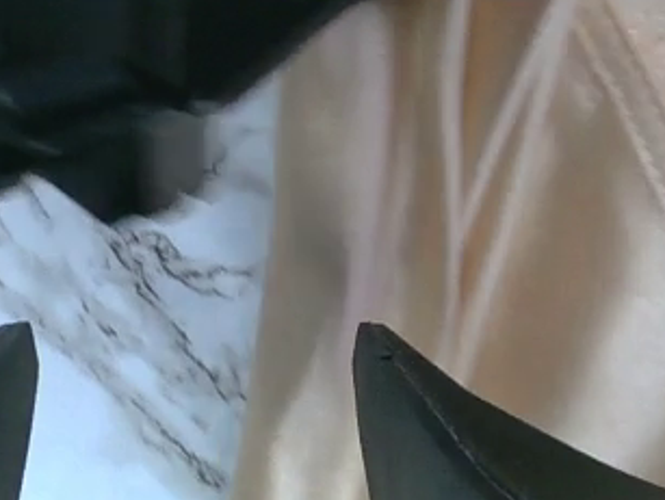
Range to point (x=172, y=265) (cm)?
19.5 centimeters
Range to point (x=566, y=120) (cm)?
16.2 centimeters
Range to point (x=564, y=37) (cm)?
15.6 centimeters
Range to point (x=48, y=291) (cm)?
20.7 centimeters
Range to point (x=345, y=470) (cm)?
20.4 centimeters
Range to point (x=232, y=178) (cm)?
18.3 centimeters
